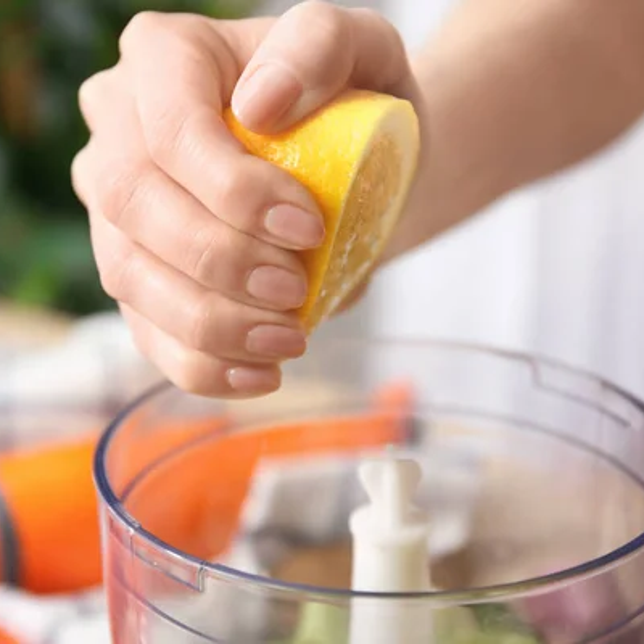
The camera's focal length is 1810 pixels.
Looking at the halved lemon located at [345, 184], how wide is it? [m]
0.055 metres, roughly.
